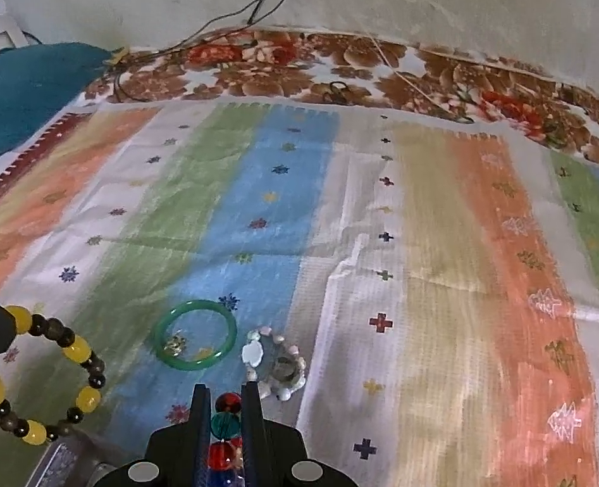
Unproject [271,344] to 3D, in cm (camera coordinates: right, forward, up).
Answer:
(-2.3, 31.3, -8.3)

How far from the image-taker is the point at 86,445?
19.5 centimetres

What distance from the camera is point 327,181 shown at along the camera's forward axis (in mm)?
494

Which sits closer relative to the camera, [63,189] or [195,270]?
[195,270]

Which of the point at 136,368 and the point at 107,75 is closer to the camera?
the point at 136,368

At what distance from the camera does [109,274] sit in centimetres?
37.4

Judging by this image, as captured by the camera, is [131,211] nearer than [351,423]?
No

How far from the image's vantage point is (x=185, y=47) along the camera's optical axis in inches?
35.27

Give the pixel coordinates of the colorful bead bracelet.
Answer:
(225,448)

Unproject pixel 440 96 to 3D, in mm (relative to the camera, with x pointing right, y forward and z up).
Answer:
(291, 713, 300)

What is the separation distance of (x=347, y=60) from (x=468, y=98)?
0.912 feet

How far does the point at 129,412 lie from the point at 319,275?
210mm

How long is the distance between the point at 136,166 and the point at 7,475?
450mm

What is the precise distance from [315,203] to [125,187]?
0.847 feet

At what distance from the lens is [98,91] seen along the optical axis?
80.3 centimetres

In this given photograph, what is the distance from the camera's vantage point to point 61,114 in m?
0.740

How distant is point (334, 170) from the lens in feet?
1.694

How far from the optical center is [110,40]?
0.926 metres
